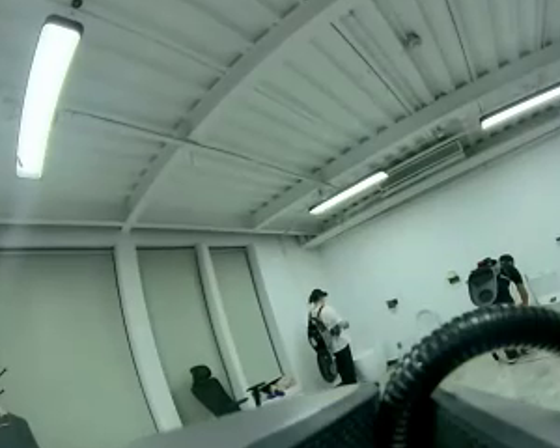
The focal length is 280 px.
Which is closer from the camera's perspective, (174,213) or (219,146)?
(219,146)

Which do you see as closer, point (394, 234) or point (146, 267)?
point (146, 267)

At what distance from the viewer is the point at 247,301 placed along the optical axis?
13.063 ft

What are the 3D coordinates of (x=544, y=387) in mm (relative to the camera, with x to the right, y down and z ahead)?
(1935, 1323, 1304)

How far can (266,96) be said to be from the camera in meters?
2.136

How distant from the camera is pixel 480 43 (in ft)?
5.540

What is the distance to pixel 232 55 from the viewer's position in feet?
5.698

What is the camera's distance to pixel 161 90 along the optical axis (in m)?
1.871

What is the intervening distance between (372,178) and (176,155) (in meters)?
2.004

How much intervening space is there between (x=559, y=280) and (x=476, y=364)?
1.588 metres

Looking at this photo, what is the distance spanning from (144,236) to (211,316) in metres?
1.192

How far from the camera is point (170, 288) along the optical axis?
11.019 ft

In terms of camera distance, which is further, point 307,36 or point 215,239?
point 215,239

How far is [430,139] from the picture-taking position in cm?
310.5

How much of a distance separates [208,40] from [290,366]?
3.667 metres

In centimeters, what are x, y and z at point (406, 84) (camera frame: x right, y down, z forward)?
(100.2, -125.3, 216.4)

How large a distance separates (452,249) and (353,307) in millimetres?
1953

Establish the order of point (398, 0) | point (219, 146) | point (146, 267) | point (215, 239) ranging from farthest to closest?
point (215, 239), point (146, 267), point (219, 146), point (398, 0)

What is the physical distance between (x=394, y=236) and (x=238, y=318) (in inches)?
101.38

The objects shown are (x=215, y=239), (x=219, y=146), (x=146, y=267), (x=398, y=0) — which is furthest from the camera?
(x=215, y=239)

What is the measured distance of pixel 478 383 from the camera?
197.9 cm

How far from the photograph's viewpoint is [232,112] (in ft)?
7.368

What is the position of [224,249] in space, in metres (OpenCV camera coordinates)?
(-0.769, 0.342, 4.131)
